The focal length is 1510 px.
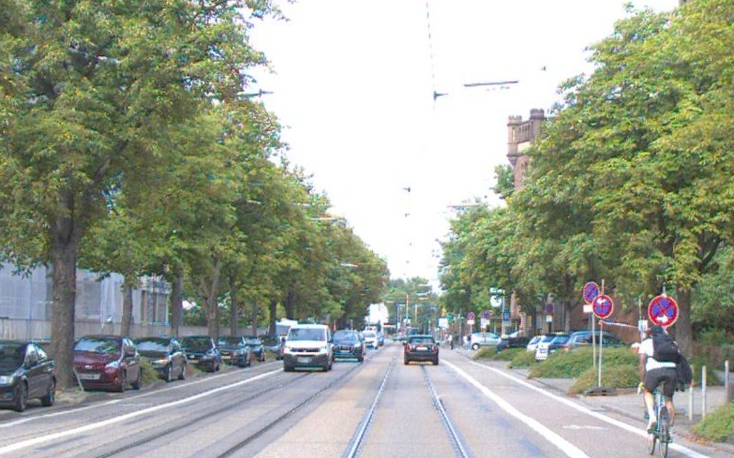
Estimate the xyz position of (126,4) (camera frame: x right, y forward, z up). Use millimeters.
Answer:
(-5503, 35250, 4891)

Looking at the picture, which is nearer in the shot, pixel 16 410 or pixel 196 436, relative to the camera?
pixel 196 436

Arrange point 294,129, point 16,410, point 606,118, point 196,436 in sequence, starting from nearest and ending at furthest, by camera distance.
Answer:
point 196,436 → point 16,410 → point 606,118 → point 294,129

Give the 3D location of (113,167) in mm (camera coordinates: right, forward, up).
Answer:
(-6212, 37657, 1430)

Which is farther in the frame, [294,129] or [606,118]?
[294,129]

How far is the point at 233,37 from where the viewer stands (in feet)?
118

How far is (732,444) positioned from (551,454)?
371cm

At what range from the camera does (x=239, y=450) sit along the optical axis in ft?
64.6

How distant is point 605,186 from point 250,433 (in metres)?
21.0

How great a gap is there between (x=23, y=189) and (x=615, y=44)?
60.6ft

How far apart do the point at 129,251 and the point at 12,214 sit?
1176cm

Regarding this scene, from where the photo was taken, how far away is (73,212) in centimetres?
3807

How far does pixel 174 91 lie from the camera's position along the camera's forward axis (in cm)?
3499

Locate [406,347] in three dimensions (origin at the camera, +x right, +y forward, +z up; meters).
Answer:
(1.93, 74.10, -5.58)

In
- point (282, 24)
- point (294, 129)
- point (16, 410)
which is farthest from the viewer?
point (294, 129)

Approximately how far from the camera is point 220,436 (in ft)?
73.7

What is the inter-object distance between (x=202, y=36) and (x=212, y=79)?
99.8 inches

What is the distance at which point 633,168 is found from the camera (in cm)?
4250

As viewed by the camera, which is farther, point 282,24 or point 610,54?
point 610,54

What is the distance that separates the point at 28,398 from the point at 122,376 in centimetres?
959

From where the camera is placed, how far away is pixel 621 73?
43.6 m

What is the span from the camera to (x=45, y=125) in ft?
107

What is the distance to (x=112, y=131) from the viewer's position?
35.3m
